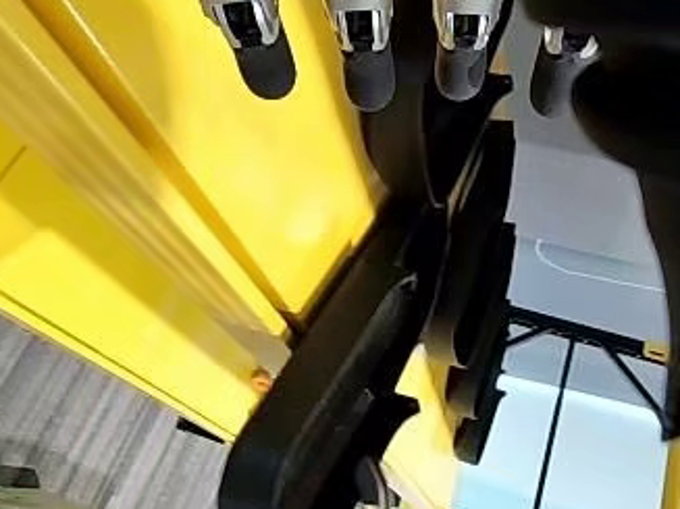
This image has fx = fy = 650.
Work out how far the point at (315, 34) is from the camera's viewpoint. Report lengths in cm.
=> The camera is 32.4 cm from the point at (315, 34).
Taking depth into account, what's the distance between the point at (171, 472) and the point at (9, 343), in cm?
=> About 61.9 cm.
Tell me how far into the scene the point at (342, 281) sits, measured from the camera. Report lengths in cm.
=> It's roughly 43.3 cm from the lens.
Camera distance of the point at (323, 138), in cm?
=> Looks like 36.4 cm.
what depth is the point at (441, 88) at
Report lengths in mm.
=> I'd say 186 mm.
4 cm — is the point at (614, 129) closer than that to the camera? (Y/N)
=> N.
